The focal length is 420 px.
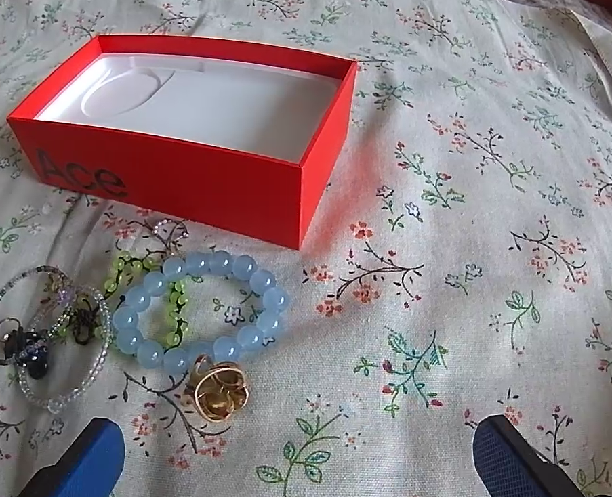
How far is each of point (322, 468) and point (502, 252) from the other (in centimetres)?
15.0

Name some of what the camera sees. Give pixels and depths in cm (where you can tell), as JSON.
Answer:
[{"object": "red box", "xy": [191, 164], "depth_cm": 17.9}, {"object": "thin beaded hoops", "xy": [45, 335]}, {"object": "blue bead bracelet", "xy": [201, 313]}]

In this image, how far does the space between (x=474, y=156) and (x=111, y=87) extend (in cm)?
23.8

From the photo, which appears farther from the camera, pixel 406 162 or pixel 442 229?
pixel 406 162

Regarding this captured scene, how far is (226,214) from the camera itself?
7.97 inches

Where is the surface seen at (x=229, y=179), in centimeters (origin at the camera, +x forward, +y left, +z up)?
(18.2, 3.4, 3.1)

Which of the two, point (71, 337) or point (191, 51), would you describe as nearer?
point (71, 337)

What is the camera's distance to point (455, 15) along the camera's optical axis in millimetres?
385

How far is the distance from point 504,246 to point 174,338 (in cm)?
17.9

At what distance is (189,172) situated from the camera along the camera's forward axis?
0.183 metres

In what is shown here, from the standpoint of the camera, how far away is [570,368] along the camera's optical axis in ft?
0.577

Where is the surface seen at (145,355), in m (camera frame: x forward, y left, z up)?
(0.168, 0.070, -0.045)

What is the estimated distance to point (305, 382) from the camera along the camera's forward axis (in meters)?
0.169

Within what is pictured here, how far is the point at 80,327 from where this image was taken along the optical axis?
174mm

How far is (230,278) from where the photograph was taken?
0.638 feet

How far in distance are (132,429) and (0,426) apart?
7.6 cm

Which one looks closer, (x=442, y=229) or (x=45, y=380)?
(x=45, y=380)

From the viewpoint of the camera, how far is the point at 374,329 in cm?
18.4
